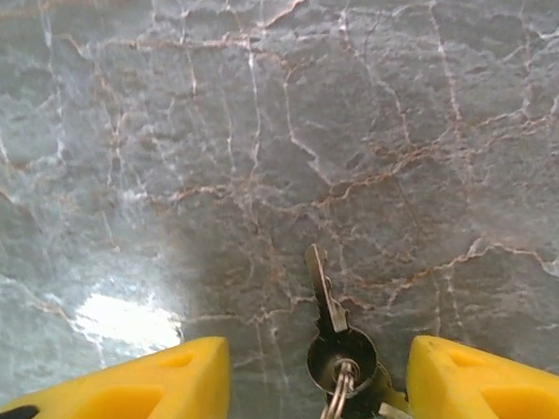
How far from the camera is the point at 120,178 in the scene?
0.321 ft

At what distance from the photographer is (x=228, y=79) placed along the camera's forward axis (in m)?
0.090

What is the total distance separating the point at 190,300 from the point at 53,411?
0.034m

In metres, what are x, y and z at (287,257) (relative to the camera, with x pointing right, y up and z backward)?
(0.002, -0.010, -0.094)

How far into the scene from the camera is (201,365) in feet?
0.265

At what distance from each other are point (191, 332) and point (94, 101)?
0.052m

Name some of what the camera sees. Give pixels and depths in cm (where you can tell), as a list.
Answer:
- slim dark-headed key (330,328): 9.4 cm
- ring (330,412)

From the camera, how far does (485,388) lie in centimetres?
7.0

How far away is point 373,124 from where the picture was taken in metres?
0.087

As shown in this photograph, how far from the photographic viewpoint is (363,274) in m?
0.092

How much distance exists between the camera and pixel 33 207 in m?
0.102

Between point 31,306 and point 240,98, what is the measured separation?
0.065 m

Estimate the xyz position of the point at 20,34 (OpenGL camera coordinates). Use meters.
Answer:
(-0.053, 0.036, -0.097)

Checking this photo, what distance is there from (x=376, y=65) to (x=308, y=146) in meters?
0.020

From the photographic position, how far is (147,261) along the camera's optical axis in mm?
100

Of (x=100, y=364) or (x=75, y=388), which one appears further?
(x=100, y=364)
